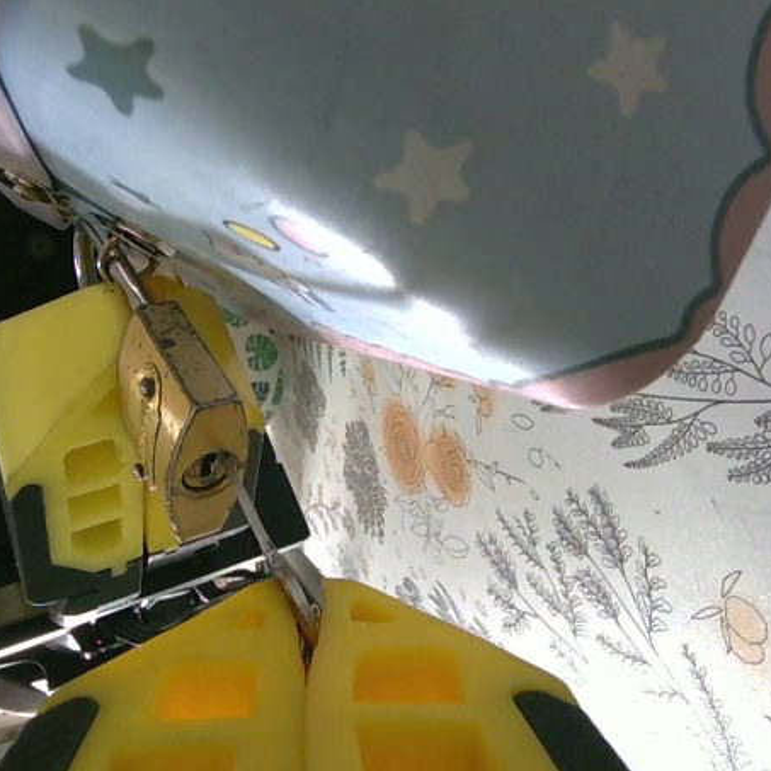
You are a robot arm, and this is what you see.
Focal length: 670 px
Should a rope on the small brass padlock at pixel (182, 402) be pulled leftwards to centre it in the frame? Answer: no
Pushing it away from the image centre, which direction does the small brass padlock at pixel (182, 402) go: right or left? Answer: left
